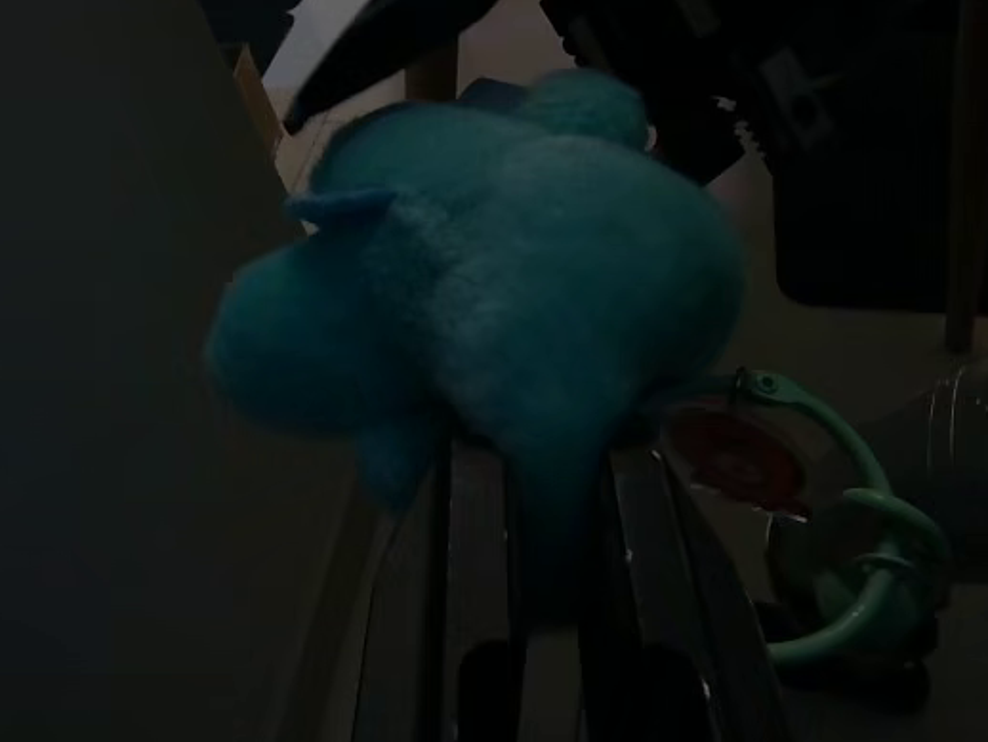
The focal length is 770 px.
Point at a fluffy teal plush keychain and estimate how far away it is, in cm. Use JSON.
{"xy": [508, 275], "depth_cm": 9.0}
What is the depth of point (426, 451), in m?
0.108
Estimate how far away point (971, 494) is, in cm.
30.9
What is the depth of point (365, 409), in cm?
11.1
